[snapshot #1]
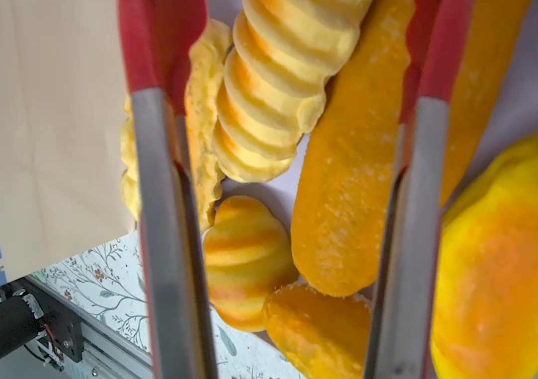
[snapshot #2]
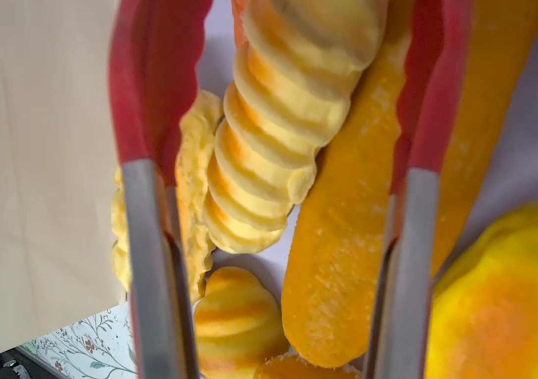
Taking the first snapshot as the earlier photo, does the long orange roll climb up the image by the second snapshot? No.
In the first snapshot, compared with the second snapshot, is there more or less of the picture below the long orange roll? More.
